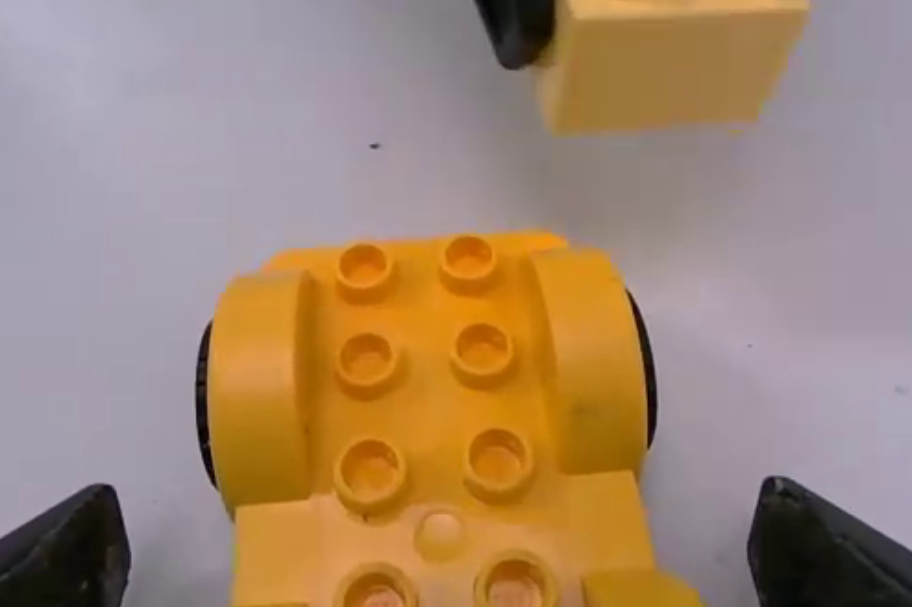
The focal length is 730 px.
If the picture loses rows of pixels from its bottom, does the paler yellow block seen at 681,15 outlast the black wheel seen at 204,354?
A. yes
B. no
A.
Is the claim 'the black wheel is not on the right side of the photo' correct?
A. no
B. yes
B.
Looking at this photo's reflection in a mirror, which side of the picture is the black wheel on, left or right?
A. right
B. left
A.
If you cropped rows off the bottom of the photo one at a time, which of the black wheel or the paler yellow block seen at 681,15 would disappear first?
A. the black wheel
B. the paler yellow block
A.
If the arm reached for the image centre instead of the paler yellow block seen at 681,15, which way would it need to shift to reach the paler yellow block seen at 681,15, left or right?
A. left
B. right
B.
